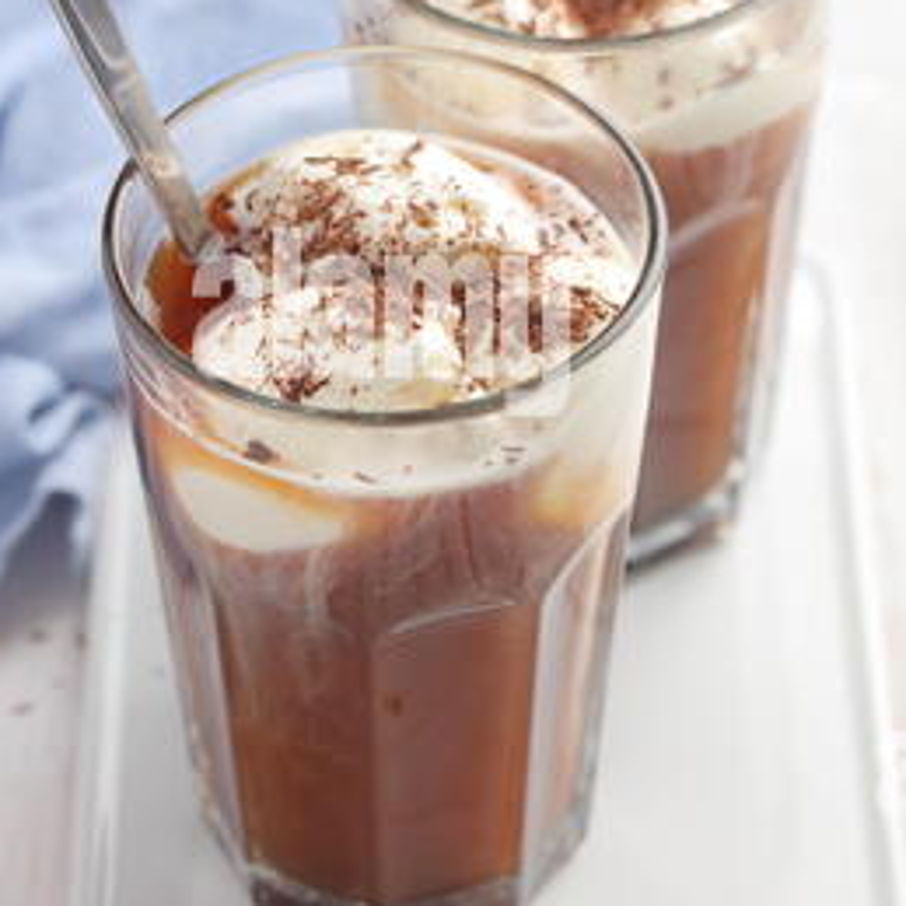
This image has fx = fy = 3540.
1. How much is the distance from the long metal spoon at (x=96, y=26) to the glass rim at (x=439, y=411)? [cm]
8.6 cm
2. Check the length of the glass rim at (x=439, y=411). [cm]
8.7 cm
